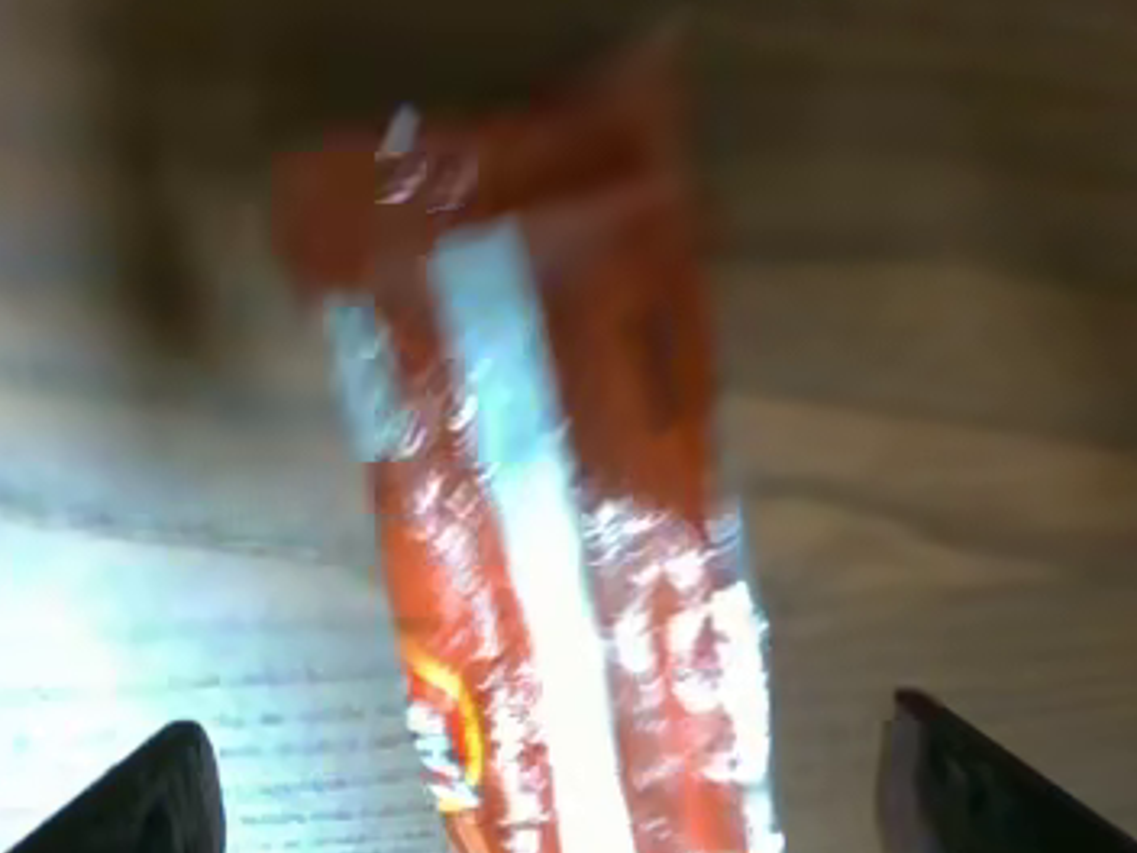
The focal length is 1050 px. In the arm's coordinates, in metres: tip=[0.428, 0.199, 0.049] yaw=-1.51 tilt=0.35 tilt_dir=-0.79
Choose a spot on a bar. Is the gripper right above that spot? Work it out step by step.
Bar: pixel (563, 647)
Where the gripper would land: (436, 629)
Offset right in the image ≈ 0.016 m
Offset up in the image ≈ -0.003 m
Image right, in the arm's axes = (cos(yaw), sin(yaw)) = (cos(-1.51), sin(-1.51)) = (0.061, -0.998)
Image up, in the arm's axes = (-sin(yaw), cos(yaw)) = (0.998, 0.061)
Move = offset right × image right + offset up × image up = 0.016 × (0.061, -0.998) + (-0.003) × (0.998, 0.061) = (-0.002, -0.016) m
New position = tip + move = (0.428, 0.199) + (-0.002, -0.016) = (0.426, 0.183) m
Length of the move = √((-0.002)² + (-0.016)²) = 0.016 m
Lined up (within 0.02 m)? 0.016 < 0.02, so yes
